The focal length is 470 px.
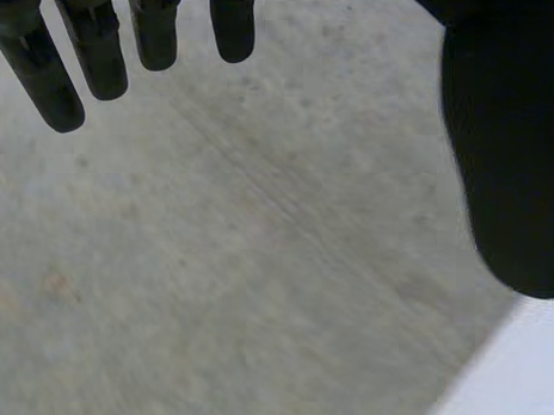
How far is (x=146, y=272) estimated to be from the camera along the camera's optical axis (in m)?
0.51

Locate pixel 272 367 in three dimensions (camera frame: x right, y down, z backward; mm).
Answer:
(-5, 177, -508)

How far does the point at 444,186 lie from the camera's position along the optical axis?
23.12 inches

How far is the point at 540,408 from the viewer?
424mm

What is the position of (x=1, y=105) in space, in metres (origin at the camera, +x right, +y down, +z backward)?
(-0.322, -0.120, -0.533)

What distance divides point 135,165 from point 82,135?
0.07 metres

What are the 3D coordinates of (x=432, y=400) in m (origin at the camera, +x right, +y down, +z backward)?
(0.174, 0.216, -0.523)

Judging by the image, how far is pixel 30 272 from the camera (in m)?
0.49

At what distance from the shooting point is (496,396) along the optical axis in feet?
1.55

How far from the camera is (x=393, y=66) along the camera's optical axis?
616 millimetres

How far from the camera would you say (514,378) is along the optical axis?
47.4 centimetres

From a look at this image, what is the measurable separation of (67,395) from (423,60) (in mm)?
584

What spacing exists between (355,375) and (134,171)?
34.2 centimetres

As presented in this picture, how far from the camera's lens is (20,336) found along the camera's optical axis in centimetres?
47.8

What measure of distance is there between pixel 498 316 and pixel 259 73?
0.41 meters

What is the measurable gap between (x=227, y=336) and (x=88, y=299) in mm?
158

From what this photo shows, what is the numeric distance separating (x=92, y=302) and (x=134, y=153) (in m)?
0.18

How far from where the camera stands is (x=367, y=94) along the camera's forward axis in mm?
602
